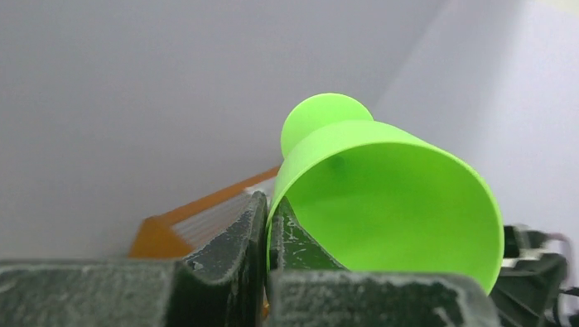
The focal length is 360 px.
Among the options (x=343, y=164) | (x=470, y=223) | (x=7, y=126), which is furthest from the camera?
(x=7, y=126)

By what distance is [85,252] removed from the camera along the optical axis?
71.6 centimetres

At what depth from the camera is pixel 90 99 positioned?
1.767 ft

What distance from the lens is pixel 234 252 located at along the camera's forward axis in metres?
0.087

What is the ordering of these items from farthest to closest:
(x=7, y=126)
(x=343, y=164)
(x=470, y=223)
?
(x=7, y=126), (x=343, y=164), (x=470, y=223)

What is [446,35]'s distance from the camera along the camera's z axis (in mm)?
841

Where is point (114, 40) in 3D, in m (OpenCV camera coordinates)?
(-0.252, -0.178, 0.507)

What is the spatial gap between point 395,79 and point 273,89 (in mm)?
363

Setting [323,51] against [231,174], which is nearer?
[323,51]

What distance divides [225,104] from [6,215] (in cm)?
41.1

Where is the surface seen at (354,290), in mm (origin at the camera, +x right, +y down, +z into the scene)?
(6, 12, 34)

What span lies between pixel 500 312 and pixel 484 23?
2.205 ft

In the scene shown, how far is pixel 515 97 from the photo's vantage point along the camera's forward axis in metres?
0.736

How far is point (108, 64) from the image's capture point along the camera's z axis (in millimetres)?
524

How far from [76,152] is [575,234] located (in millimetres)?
890

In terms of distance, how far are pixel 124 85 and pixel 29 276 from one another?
1.929 ft

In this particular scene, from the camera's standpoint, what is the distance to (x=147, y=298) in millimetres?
33

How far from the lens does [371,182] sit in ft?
0.633

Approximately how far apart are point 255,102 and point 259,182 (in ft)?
0.540

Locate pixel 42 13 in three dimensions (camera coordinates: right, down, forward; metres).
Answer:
(-0.310, -0.188, 0.439)

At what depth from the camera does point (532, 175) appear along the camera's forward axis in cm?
70.8

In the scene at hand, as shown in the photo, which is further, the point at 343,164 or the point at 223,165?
the point at 223,165
